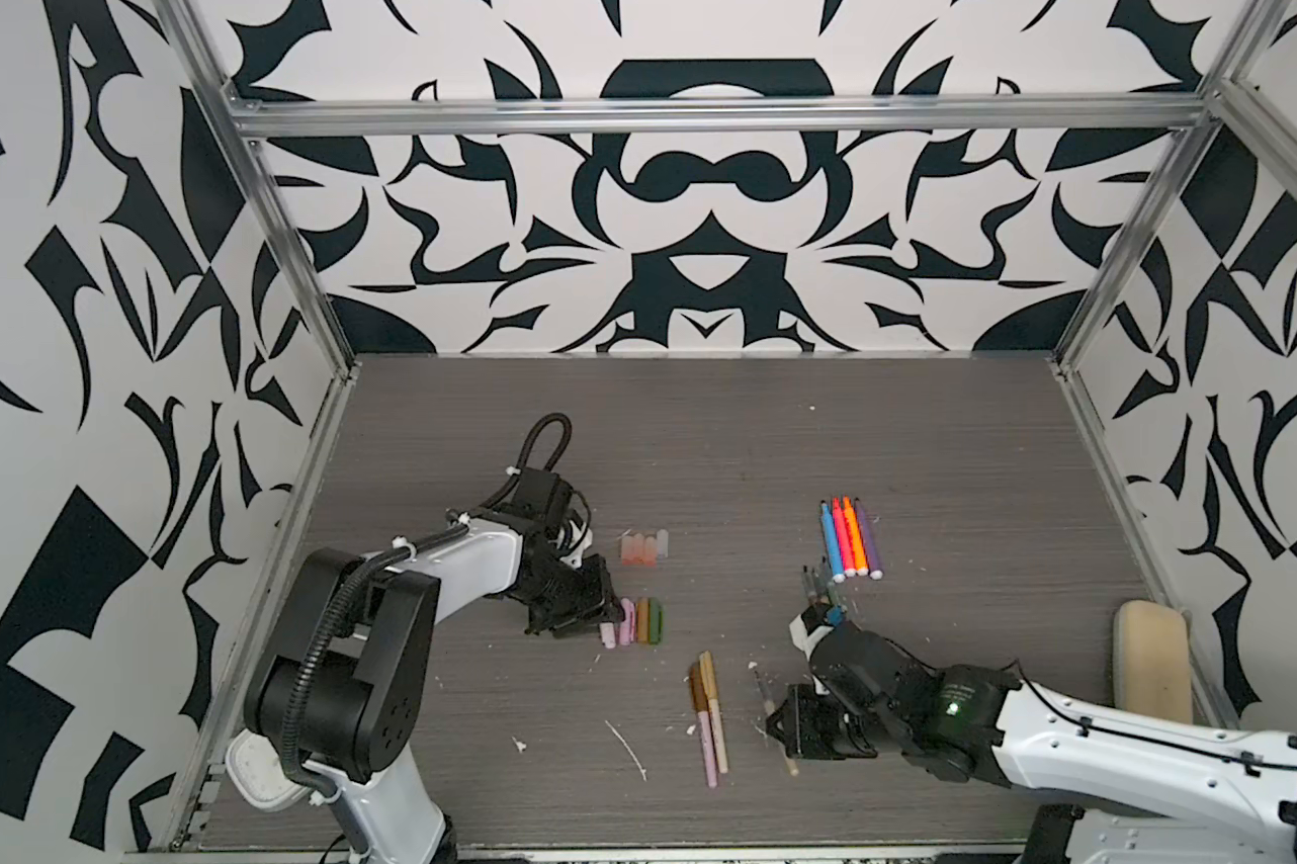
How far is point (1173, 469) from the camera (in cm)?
103.1
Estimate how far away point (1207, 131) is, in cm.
95.2
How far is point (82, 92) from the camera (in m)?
0.736
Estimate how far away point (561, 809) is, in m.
0.810
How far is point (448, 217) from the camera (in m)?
1.084
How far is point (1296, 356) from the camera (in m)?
0.832
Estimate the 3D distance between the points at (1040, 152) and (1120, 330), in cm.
31.6
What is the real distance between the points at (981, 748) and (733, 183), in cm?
76.7
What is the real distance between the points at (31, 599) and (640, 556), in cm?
61.0
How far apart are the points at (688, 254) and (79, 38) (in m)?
0.721
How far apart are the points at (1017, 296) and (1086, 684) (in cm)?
59.0
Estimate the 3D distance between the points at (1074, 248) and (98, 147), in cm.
121.5
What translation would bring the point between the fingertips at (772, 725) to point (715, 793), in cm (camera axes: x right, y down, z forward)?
-6.0, 7.5, 0.7
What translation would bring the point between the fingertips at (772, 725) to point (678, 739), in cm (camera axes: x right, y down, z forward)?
-9.9, 3.1, 4.4
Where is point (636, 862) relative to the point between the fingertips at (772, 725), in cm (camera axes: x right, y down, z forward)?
-14.2, 12.9, -2.8
